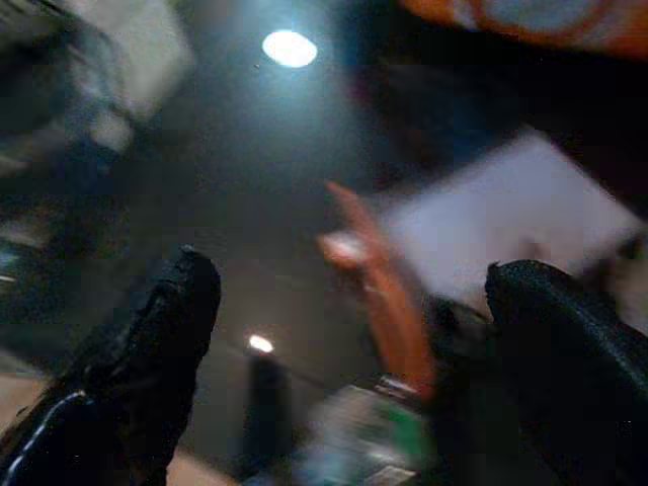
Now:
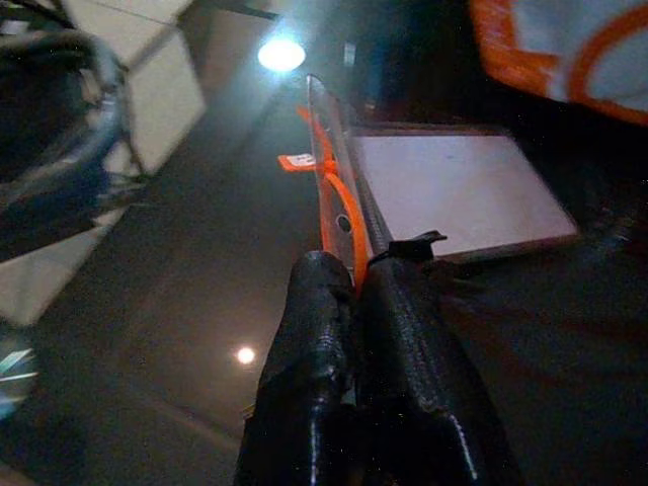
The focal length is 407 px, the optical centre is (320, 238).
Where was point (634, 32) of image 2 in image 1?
out of view
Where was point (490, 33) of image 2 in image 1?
out of view
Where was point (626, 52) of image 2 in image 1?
out of view
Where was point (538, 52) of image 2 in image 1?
out of view
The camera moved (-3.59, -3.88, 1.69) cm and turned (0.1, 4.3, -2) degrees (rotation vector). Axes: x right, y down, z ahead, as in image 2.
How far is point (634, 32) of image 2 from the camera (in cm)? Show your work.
In image 1: out of view, so can't triangulate
Depth by eye ≈ 13.3 cm
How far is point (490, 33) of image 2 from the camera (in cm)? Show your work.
In image 1: out of view, so can't triangulate
Depth by eye ≈ 16.3 cm
